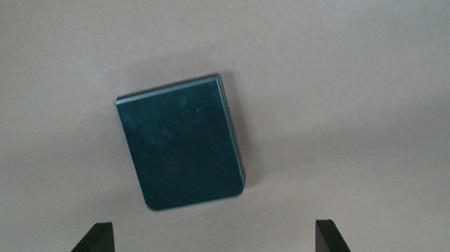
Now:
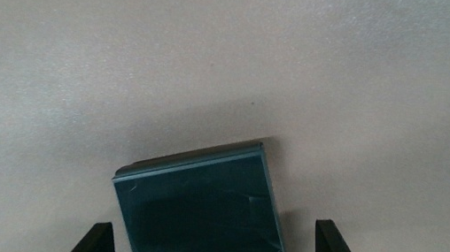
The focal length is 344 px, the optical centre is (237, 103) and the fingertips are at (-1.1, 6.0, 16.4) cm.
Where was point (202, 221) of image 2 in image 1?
[179, 129]
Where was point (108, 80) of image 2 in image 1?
[110, 34]
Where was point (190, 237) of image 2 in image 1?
[171, 141]
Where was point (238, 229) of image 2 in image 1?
[204, 134]
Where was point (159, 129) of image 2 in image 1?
[147, 68]
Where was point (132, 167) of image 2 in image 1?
[128, 95]
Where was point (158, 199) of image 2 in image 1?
[147, 114]
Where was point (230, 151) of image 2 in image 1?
[196, 79]
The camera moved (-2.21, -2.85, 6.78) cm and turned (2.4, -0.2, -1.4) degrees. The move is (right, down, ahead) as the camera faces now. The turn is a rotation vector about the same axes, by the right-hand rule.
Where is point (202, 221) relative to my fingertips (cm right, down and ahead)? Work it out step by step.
Match in image 1: (179, 129)
Lens distortion: small
Corrected for the turn = (179, 129) rotated by (-2.4, 0.2, 1.4) degrees = (179, 142)
Parallax in y = 142 − 221 = -79 px
Pixels from centre = 142 − 103 = 39 px
Depth = (focal length × move down − pixels from centre × move ahead) ÷ parallax = (344 × (-2.85) − 39 × 6.78) ÷ (-79) = (-980.4 − 264.42) ÷ (-79) = -1244.82 ÷ (-79) = 15.8 cm
Right of the camera = (x − centre x) × depth ÷ focal length = (202 − 237) × 15.8 ÷ 344 = -1.6 cm
Down from the camera = (y − centre y) × depth ÷ focal length = (221 − 103) × 15.8 ÷ 344 = 5.4 cm
From the fingertips = (right, down, depth) − fingertips = (-1.6, 5.4, 15.8) − (-1.1, 6.0, 16.4) = (-0.5, -0.6, -0.6) cm
Is that point where the fingertips would close? yes
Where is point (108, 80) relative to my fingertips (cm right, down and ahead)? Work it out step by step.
Match in image 1: (110, 34)
Lens distortion: small
Corrected for the turn = (110, 34) rotated by (-2.4, 0.2, 1.4) degrees = (114, 46)
Parallax in y = 46 − 80 = -34 px
Pixels from centre = 46 − 103 = -57 px
Depth = (focal length × move down − pixels from centre × move ahead) ÷ parallax = (344 × (-2.85) − (-57) × 6.78) ÷ (-34) = (-980.4 − (-386.46)) ÷ (-34) = -593.94 ÷ (-34) = 17.5 cm
Right of the camera = (x − centre x) × depth ÷ focal length = (108 − 237) × 17.5 ÷ 344 = -6.6 cm
Down from the camera = (y − centre y) × depth ÷ focal length = (80 − 103) × 17.5 ÷ 344 = -1.2 cm
From the fingertips = (right, down, depth) − fingertips = (-6.6, -1.2, 17.5) − (-1.1, 6.0, 16.4) = (-5.5, -7.2, 1.1) cm
Is that point where the fingertips would close? no
